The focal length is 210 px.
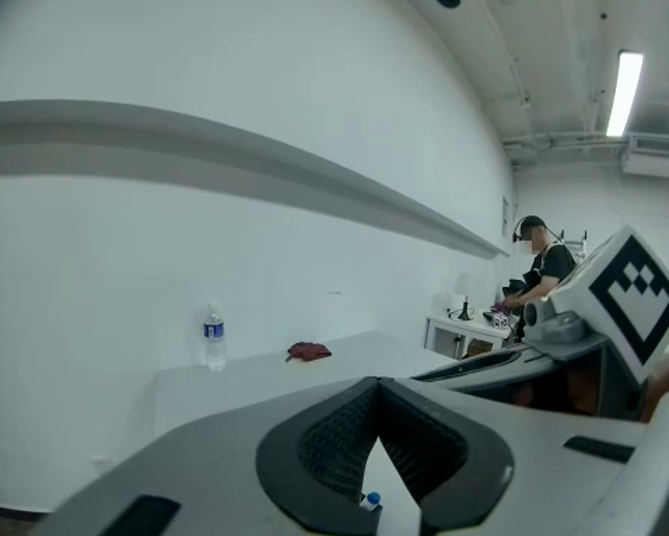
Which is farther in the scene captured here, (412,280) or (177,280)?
(412,280)

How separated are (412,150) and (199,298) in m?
1.109

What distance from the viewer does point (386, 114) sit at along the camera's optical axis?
0.817m

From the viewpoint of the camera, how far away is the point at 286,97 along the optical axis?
0.552m

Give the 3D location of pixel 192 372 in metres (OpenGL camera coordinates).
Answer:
(-0.456, -0.319, -0.575)

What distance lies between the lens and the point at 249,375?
2.023 ft

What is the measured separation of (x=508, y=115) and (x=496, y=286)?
99.38 inches

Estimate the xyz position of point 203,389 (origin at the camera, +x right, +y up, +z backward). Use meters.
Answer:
(-0.380, -0.334, -0.512)

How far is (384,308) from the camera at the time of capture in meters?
1.146

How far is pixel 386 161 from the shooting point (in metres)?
0.839

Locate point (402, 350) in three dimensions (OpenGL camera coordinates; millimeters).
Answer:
(293, -367, -857)

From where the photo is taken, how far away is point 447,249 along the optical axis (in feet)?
5.104

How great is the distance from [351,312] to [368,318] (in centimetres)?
12.7

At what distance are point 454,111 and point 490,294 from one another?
8.496 feet

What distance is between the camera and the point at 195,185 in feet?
1.887

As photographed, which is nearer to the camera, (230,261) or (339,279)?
(230,261)

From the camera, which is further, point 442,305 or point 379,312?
point 442,305

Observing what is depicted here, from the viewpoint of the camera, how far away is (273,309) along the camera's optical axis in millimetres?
770

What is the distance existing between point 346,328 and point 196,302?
64.2 cm

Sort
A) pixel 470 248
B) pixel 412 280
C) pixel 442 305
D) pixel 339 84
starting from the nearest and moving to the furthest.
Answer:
pixel 339 84, pixel 412 280, pixel 442 305, pixel 470 248

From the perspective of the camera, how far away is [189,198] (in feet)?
1.873

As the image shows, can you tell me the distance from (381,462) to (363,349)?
53.7 cm

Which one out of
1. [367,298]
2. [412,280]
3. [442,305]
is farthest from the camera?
[442,305]
